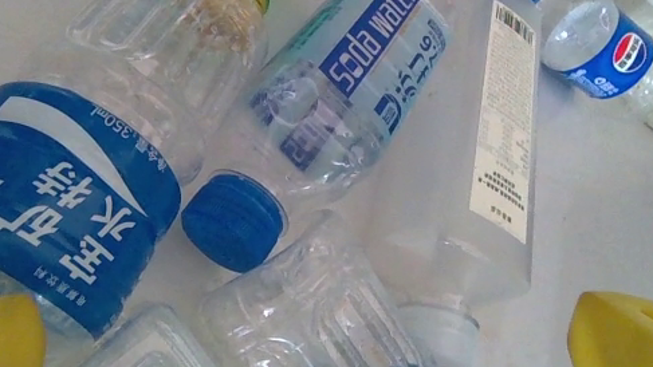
compared to the blue-labelled bottle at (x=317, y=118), is the blue lettered label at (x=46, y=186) closer to or farther from the camera?
Closer.
Across the image, toward the blue-labelled bottle, which way does the blue lettered label need to go? Left or right?
Right.
Answer right or left: where is the blue cap at (x=233, y=218) relative to the blue lettered label in the photo?
Right.
